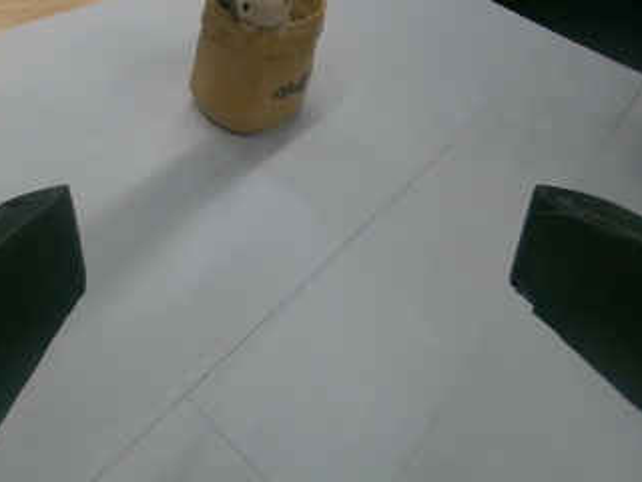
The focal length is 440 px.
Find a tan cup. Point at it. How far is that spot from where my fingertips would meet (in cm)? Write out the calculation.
Where the fingertips would meet: at (290, 222), depth ≈ 10.8 cm
Tan cup: at (251, 75), depth ≈ 26.5 cm
Ahead = object depth - fingertip depth = 26.5 - 10.8 = 15.7 cm
Right of the fingertips ≈ -1.6 cm
Down from the fingertips ≈ -9.6 cm
Total distance = √(ahead² + right² + down²) = √(15.7² + (-1.6)² + (-9.6)²) = 18.5 cm
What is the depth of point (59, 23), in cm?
34.7
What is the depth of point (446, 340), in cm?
23.4
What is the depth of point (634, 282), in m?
0.06
